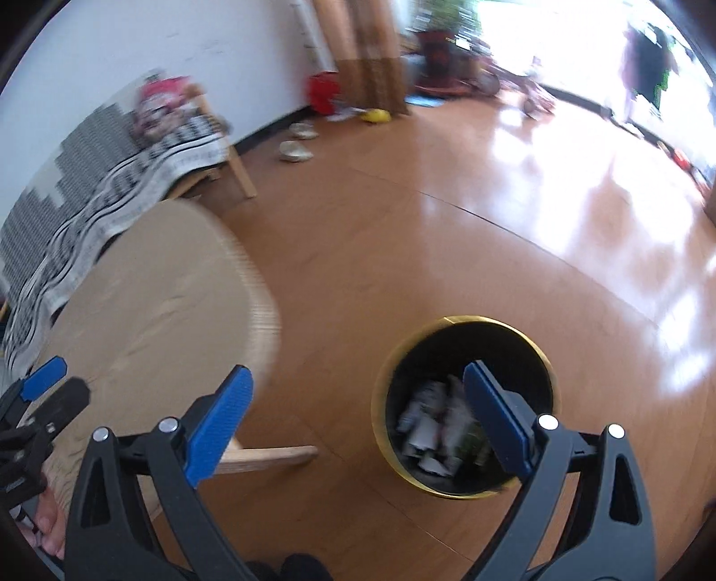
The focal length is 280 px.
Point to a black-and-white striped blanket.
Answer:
(112, 191)

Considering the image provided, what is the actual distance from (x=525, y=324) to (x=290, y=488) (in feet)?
2.191

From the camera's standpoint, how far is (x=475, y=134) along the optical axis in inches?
46.84

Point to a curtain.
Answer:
(371, 54)

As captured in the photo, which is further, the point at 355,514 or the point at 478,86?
the point at 478,86

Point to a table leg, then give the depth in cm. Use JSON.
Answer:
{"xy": [269, 456], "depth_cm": 35.8}

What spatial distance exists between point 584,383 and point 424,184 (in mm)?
865

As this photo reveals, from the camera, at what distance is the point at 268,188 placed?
1.208 metres

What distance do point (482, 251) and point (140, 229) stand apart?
0.842m

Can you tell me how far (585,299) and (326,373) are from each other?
2.394 feet

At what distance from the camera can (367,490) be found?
0.447 metres

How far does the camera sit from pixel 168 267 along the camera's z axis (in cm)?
26.9

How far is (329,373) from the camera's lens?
2.030 feet

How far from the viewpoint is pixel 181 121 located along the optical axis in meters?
0.868

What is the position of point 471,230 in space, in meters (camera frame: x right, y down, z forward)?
(0.348, -0.194, 0.790)

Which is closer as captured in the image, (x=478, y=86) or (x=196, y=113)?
(x=196, y=113)

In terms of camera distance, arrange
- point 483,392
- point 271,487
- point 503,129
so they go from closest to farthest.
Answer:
point 483,392, point 271,487, point 503,129

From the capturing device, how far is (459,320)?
0.360m

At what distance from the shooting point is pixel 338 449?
51.1 centimetres

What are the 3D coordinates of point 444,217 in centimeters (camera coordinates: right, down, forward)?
(27.7, -24.6, 84.6)

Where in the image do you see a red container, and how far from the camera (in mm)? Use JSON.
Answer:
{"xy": [322, 91], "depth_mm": 1639}
